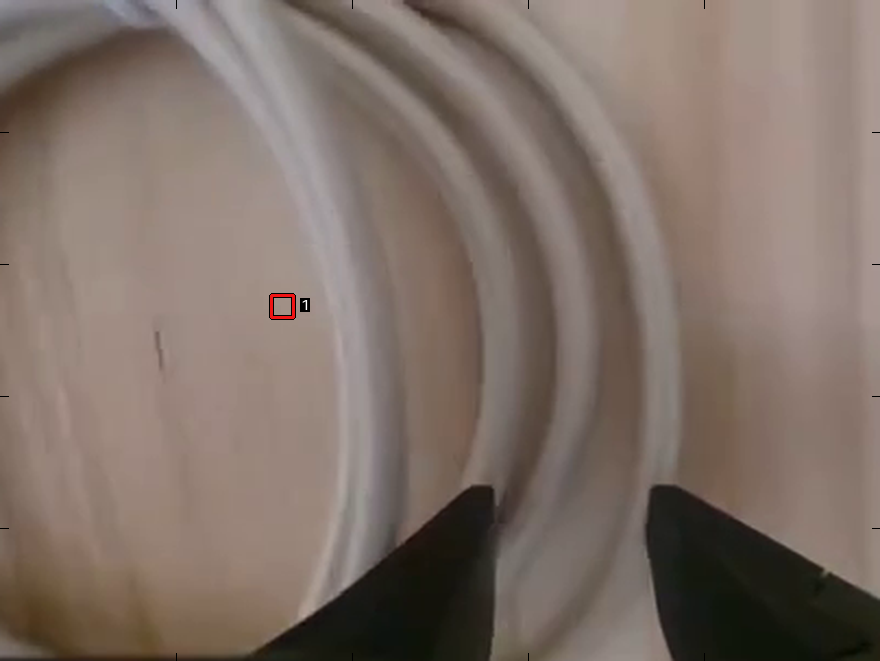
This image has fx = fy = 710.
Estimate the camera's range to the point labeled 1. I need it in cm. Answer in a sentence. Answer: Looking through the camera, the point labeled 1 is about 10.7 cm away.
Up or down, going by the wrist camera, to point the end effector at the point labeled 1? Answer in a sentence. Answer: Seen from the hand camera, aiming at the point labeled 1 calls for a shift up.
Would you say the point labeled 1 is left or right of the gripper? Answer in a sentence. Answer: The point labeled 1 is positioned to the gripper's left.
